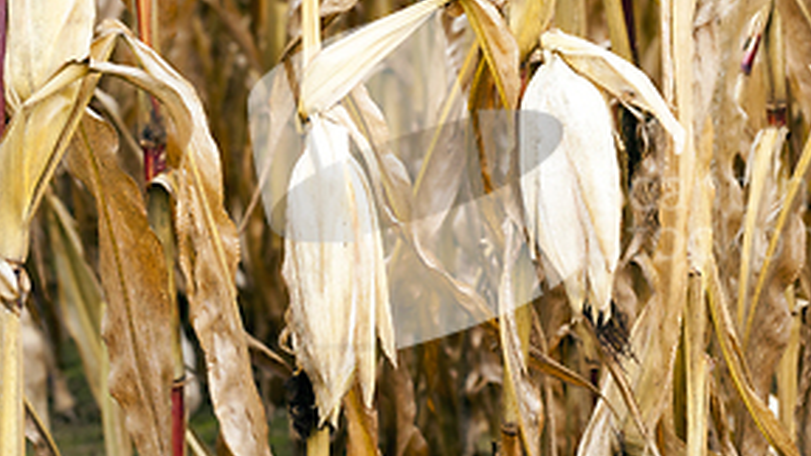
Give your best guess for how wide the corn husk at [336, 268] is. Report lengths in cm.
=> That'd be about 7.3 centimetres.
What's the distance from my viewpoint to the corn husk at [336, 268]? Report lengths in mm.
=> Maybe 1363 millimetres.
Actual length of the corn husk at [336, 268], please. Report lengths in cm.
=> around 22.4 centimetres
